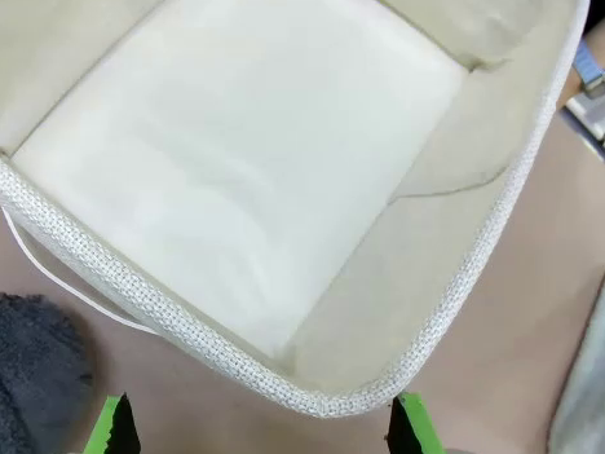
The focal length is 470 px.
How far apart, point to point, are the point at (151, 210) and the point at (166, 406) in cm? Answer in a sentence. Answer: Taking depth into account, the point at (151, 210) and the point at (166, 406) are 10.8 cm apart.
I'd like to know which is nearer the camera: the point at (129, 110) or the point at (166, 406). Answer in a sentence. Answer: Of the point at (129, 110) and the point at (166, 406), the one in front from the camera's view is the point at (166, 406).
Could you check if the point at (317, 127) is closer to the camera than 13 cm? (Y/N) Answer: N.
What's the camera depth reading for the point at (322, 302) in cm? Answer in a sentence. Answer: From the lens, the point at (322, 302) is about 25.8 cm away.
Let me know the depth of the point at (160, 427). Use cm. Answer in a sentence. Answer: From where the picture was taken, the point at (160, 427) is about 22.5 cm away.
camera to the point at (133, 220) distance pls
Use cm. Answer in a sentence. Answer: The camera's distance to the point at (133, 220) comes out to 24.9 cm.
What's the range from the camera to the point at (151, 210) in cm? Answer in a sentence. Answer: The point at (151, 210) has a depth from the camera of 25.2 cm.
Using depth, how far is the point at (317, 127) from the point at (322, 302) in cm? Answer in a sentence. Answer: As the crow flies, the point at (317, 127) to the point at (322, 302) is 10.8 cm.
